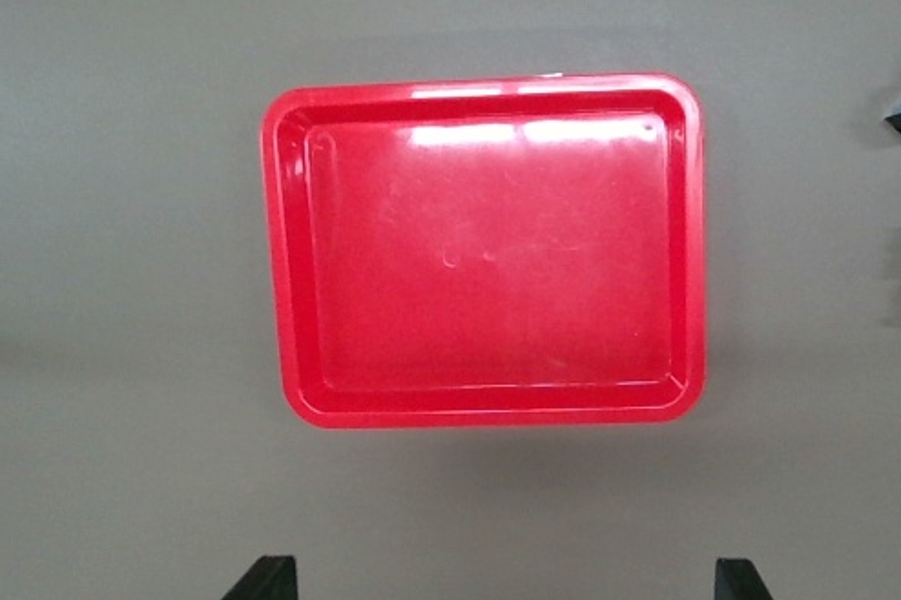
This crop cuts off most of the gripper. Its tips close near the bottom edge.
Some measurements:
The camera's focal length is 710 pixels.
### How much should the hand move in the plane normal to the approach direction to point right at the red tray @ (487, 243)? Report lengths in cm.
left 4.2; up 7.7

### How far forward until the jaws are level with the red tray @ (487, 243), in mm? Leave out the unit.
412

